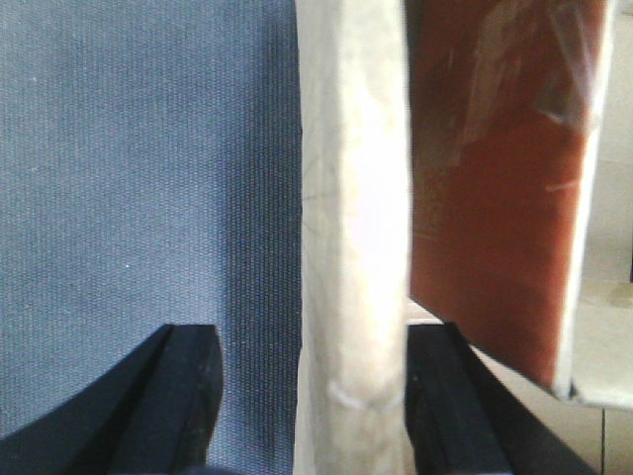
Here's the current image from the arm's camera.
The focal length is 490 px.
1. Straight-line distance, the point at (566, 141) to the point at (97, 119) (centimetres)?
Roughly 21.4 centimetres in a straight line.
2. how about the point at (520, 346), is it farther than 5 centimetres from the camera
Yes
3. Which object lies further away from the lens, the point at (621, 403) or the point at (183, 308)?
The point at (183, 308), I'd say.
4. What's the distance from my viewpoint to the point at (23, 99) (centimetres)?
It's 23.6 centimetres away.
